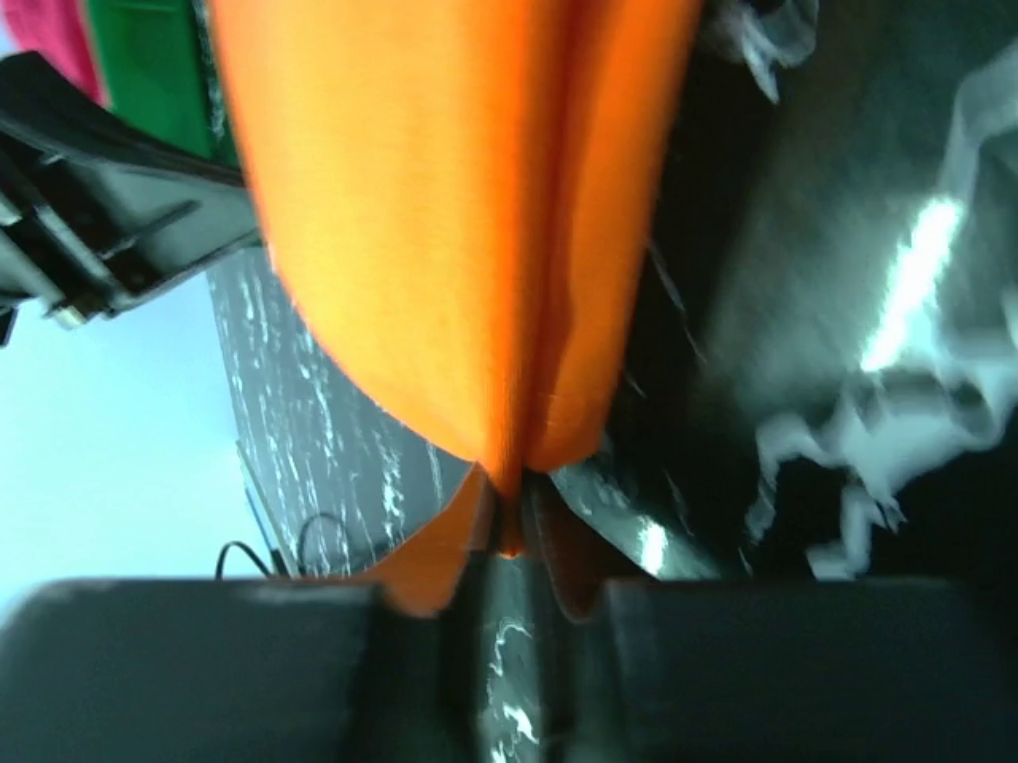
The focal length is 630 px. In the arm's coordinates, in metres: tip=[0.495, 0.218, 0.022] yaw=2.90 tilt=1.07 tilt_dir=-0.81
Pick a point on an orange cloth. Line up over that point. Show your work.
Orange cloth: at (450, 154)
Spot straight below the gripper: (555, 454)
Error right in the picture ≈ -0.005 m
Error up in the picture ≈ 0.071 m
Picture right, in the arm's axes = (cos(yaw), sin(yaw)) = (cos(2.90), sin(2.90)) = (-0.971, 0.239)
Picture up, in the arm's axes = (-sin(yaw), cos(yaw)) = (-0.239, -0.971)
Move = error right × picture right + error up × picture up = -0.005 × (-0.971, 0.239) + 0.071 × (-0.239, -0.971) = (-0.012, -0.070) m
New position = tip + move = (0.495, 0.218) + (-0.012, -0.070) = (0.483, 0.148) m
Length of the move = √((-0.012)² + (-0.070)²) = 0.071 m
Lined up before moving (within 0.02 m)? 0.071 ≥ 0.02, so no
